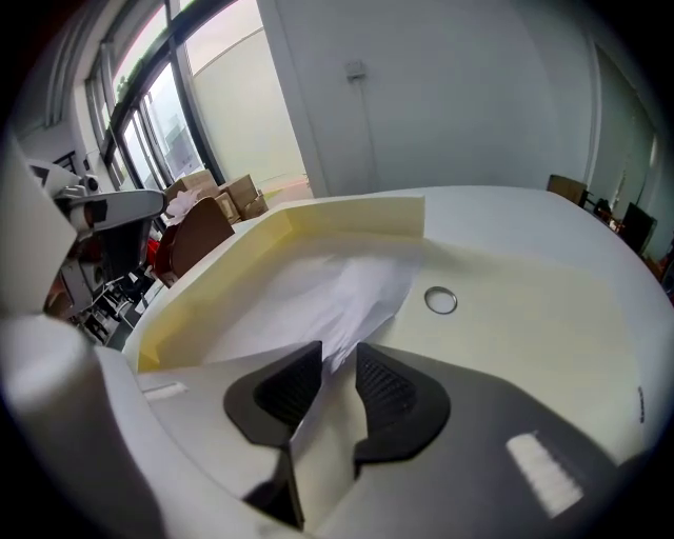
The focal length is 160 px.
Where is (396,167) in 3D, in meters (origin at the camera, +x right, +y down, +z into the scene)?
(0.308, -0.537, 0.759)

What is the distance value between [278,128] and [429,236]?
1.320m

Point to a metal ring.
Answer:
[441, 301]

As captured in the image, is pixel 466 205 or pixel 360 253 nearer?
pixel 360 253

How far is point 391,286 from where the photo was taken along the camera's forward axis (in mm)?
139

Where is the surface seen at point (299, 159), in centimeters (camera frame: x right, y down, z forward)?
(-30.7, -81.4, 105.9)

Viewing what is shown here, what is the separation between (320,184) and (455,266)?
892 mm

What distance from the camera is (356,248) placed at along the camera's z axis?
7.47 inches

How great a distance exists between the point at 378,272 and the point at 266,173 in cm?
143.1

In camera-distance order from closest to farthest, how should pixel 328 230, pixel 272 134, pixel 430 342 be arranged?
1. pixel 430 342
2. pixel 328 230
3. pixel 272 134

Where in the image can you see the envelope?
(305, 295)

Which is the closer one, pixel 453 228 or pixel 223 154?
pixel 453 228

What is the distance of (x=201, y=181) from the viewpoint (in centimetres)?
62.7

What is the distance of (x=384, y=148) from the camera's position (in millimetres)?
704

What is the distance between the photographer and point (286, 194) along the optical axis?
4.196 ft

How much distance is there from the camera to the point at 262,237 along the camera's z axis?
0.642ft

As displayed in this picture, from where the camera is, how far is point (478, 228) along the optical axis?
0.614 feet

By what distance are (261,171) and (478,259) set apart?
1.520 meters

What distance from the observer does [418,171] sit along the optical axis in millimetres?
748
